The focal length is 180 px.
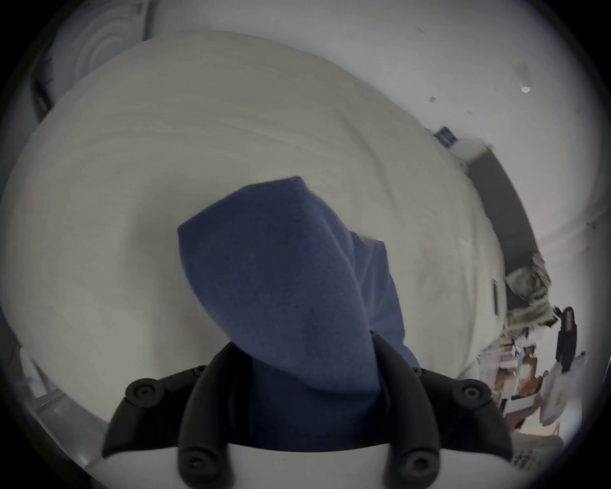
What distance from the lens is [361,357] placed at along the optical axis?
0.219ft

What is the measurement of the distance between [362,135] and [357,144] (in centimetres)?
5.3

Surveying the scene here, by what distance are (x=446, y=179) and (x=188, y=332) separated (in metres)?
0.81

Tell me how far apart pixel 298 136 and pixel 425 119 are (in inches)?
43.38

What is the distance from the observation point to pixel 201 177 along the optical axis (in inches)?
6.52

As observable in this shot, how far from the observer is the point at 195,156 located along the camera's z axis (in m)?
0.17

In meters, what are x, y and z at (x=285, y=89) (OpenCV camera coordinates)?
(-0.041, -0.313, 0.278)

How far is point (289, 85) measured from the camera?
29.4 centimetres

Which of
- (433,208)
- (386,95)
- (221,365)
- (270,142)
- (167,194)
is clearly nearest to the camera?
(221,365)

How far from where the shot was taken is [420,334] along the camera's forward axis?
0.735 ft

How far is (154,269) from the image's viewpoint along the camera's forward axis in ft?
0.41

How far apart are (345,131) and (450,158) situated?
0.96m

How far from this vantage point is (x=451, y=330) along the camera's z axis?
26.6 centimetres

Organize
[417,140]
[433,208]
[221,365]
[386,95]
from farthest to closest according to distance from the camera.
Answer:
[386,95] > [417,140] > [433,208] > [221,365]

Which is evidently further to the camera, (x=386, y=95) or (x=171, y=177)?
(x=386, y=95)

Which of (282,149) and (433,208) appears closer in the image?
(282,149)

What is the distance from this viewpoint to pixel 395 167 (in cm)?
33.5

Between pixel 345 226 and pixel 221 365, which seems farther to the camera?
pixel 345 226

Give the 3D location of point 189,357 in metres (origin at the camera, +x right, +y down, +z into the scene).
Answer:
(-0.100, 0.097, 0.116)

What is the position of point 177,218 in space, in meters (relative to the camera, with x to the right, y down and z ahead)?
(-0.123, -0.025, 0.145)

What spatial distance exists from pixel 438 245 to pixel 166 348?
0.46 metres

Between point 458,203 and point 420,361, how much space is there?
576 mm

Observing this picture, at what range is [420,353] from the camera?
21.5 centimetres
